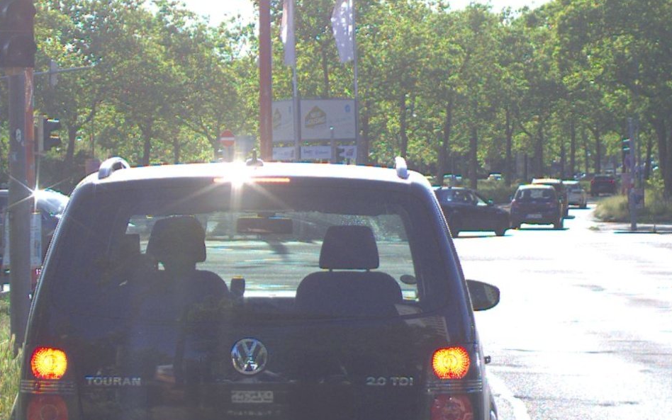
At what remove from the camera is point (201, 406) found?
8.06 m

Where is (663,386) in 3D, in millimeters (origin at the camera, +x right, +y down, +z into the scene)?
(2613, 1396, 19373)

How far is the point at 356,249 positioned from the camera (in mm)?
8148

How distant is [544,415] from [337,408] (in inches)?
339

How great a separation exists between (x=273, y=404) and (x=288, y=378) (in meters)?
0.11

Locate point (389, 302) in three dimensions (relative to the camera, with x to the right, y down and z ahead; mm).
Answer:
(181, 310, 8180)

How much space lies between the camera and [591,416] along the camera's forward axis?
54.8 feet

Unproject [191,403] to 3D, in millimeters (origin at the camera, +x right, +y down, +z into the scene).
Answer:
(-459, 608, 7674)

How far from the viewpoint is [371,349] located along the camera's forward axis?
8000 mm

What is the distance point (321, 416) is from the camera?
808 centimetres

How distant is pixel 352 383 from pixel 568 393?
10838 millimetres

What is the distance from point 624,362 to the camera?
874 inches

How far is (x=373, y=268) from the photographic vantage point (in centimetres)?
806

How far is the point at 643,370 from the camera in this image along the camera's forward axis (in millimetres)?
21189

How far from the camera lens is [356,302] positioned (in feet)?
26.7
